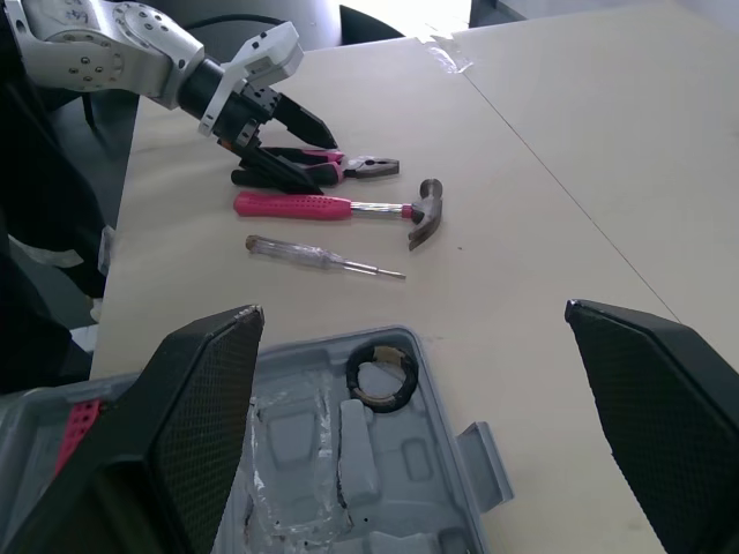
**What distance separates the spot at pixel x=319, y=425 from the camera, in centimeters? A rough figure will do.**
about 27 centimeters

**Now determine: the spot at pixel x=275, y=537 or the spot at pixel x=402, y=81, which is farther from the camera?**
the spot at pixel x=402, y=81

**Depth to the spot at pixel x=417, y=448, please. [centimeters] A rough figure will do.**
about 26 centimeters

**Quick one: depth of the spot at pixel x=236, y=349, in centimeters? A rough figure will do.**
about 8 centimeters

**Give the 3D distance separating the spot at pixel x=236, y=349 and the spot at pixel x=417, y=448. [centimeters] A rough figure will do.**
about 20 centimeters

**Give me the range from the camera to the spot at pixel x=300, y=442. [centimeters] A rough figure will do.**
about 26 centimeters

